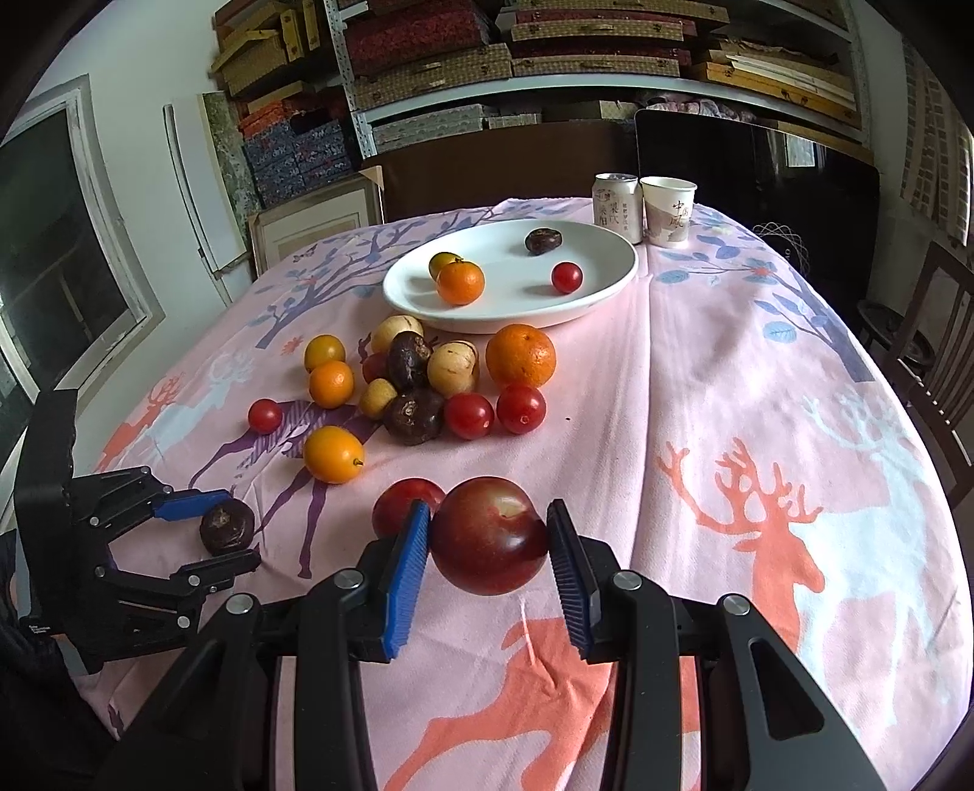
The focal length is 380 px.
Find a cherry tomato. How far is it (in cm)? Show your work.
Location: (522, 407)
Endpoints: (521, 384), (521, 434)
Size in the image = 434 - 384 = 50 px
Actual size: about 2.9 cm
Distance = focal length * actual size / size in the image = 380 * 2.9 / 50 = 22.0 cm
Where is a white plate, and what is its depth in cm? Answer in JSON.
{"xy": [518, 292], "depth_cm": 35.0}
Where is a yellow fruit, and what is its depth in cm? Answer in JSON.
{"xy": [326, 347], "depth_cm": 29.0}
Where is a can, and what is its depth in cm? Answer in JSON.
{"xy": [616, 196], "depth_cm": 37.2}
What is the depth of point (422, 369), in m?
0.25
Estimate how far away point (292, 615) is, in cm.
6.6
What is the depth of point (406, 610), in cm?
7.9
